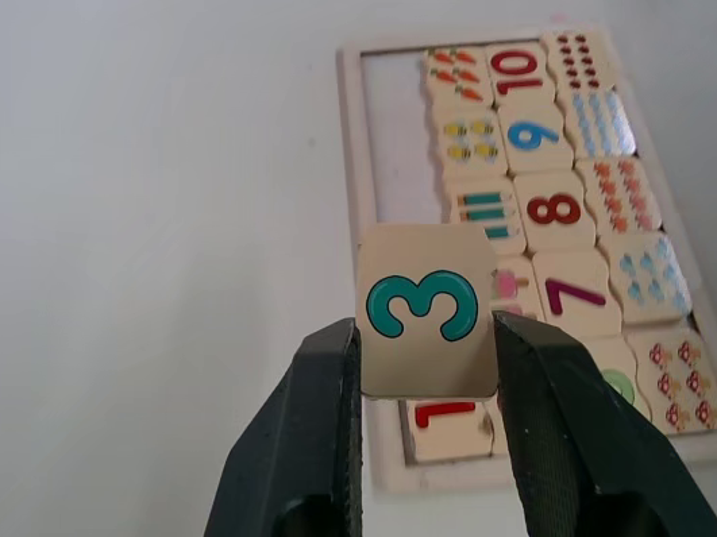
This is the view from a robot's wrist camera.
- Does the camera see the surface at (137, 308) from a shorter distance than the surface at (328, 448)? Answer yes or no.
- no
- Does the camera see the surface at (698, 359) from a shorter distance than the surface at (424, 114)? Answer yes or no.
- yes
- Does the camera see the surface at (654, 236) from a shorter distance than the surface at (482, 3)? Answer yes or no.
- yes
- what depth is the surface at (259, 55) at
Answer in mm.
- 252 mm
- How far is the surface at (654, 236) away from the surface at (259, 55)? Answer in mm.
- 191 mm
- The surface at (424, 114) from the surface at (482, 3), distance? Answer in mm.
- 79 mm
